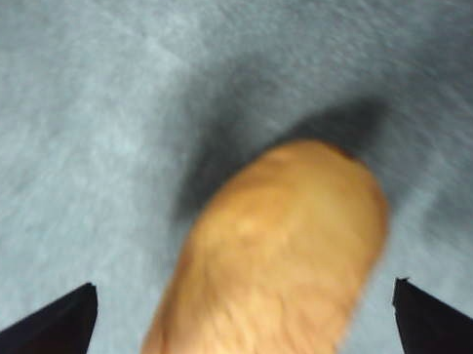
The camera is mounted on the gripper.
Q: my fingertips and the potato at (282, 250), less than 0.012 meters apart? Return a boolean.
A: false
